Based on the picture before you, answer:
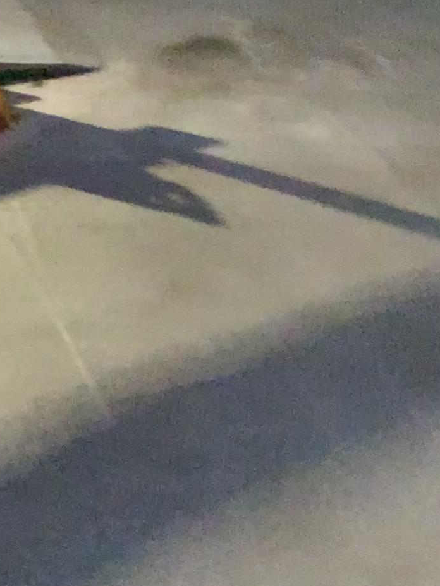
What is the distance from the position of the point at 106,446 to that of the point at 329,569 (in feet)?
1.69

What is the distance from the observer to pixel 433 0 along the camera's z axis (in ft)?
16.0

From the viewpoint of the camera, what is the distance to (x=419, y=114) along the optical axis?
11.9ft

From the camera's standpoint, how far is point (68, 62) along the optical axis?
3.73m

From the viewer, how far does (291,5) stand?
15.3 ft

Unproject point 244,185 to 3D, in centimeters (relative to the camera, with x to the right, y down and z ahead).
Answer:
(7, -32, 303)

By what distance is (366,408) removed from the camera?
2.17 meters

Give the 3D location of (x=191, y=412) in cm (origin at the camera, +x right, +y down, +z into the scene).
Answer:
(-6, 25, 211)

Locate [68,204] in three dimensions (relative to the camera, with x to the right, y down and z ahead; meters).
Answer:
(-0.43, -0.25, 2.86)

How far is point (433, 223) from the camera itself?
2.93 metres

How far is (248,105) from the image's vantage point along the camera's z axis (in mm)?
3583

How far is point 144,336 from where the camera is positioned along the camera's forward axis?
2328 millimetres

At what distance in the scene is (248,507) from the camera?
1.88 metres

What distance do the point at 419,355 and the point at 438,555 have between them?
0.63 metres

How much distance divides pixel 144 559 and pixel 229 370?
59 cm
